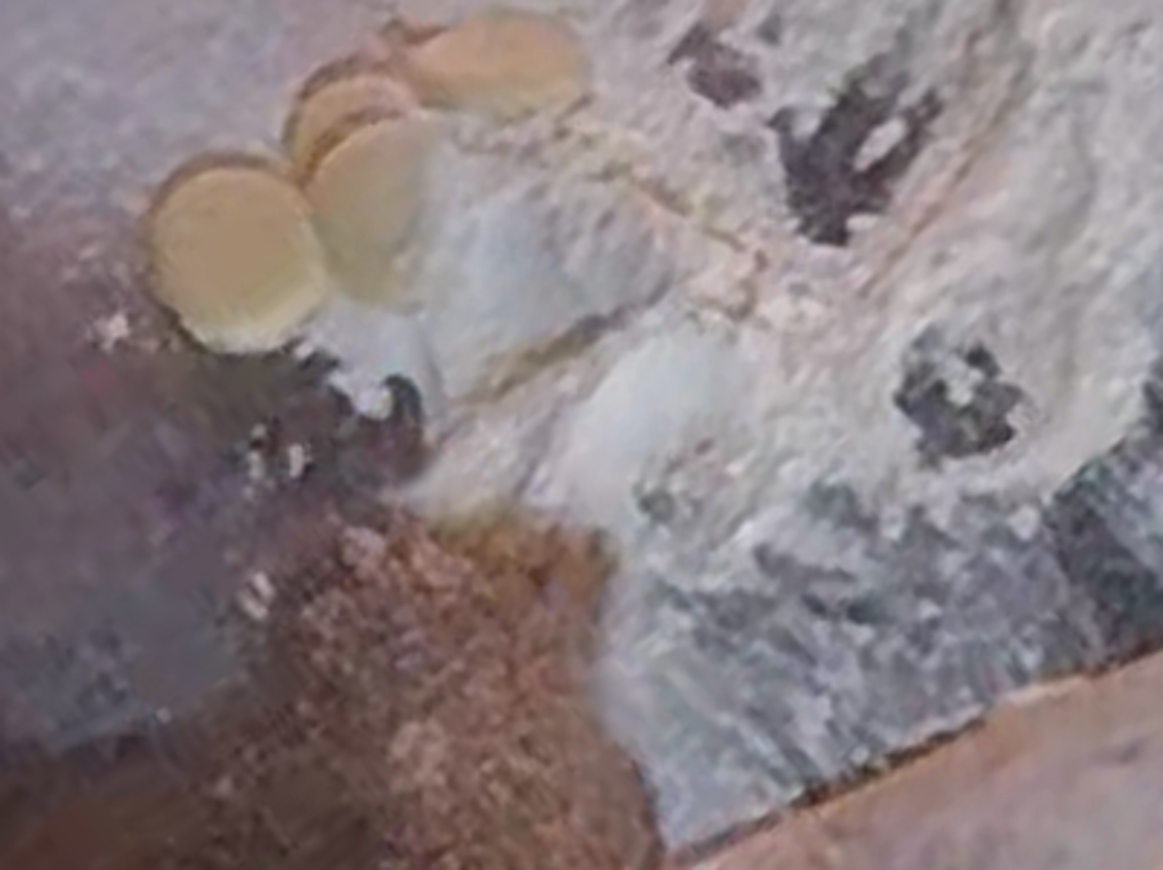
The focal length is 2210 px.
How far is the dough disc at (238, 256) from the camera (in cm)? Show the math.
Opposite edges: (238, 156), (238, 358)
Physical size ≈ 5.1 cm
Size in pixels = 358 − 156 = 202 px
Depth = focal length × physical size ÷ size in pixels = 2210 × 5.1 ÷ 202 = 55.8 cm
